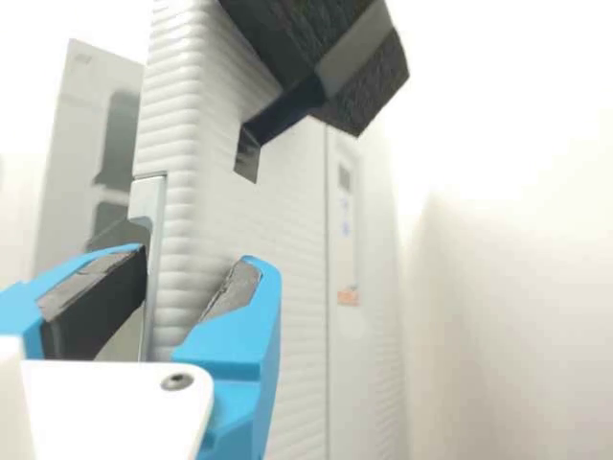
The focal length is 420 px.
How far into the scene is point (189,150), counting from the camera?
About 13.0 centimeters.

